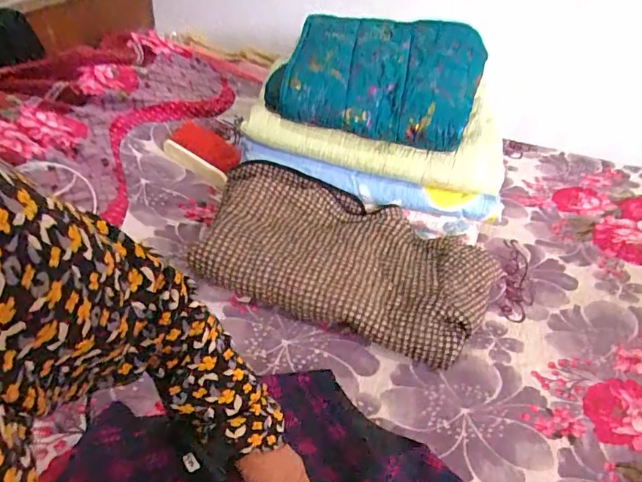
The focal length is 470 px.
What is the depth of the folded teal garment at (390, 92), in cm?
81.8
